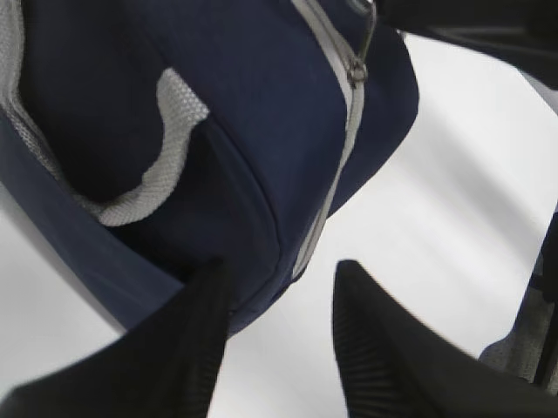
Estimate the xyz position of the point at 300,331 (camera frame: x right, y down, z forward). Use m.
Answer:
(0.019, 0.122, 0.380)

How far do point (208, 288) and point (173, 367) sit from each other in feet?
0.101

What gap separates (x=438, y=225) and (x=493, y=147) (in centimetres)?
16.5

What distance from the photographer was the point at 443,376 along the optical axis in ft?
0.214

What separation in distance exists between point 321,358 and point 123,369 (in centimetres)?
34.2

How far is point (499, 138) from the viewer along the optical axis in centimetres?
58.0

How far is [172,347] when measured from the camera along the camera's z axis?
7.2 cm

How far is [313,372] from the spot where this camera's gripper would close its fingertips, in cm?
28.0

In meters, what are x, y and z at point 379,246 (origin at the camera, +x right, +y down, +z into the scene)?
(0.104, 0.054, 0.443)

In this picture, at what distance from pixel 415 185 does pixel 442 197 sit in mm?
38

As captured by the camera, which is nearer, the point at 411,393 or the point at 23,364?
the point at 411,393

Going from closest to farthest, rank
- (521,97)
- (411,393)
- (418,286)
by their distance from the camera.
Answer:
(411,393) < (418,286) < (521,97)

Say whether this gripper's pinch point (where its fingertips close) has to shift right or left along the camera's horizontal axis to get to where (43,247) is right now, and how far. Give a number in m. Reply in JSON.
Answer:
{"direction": "left", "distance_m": 0.173}

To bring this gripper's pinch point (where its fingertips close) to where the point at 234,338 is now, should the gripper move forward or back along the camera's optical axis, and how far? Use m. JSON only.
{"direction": "forward", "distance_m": 0.231}

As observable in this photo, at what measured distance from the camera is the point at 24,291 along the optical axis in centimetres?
30.2

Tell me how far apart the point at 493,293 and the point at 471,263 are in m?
0.039

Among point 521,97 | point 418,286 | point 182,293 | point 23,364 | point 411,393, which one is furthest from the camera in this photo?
point 521,97

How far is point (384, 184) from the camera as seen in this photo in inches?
18.62

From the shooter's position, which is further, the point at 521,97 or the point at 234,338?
the point at 521,97

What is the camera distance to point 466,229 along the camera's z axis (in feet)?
1.628

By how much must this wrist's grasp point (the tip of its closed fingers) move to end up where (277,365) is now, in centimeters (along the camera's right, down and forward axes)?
(-0.4, 11.2, 24.1)

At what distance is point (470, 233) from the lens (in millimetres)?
496

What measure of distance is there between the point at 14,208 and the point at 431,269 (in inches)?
15.23

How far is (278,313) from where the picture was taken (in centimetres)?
37.8

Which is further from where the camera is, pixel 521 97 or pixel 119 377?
pixel 521 97

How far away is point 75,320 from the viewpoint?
307 millimetres

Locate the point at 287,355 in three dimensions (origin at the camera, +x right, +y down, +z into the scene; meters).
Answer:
(0.007, 0.138, 0.368)
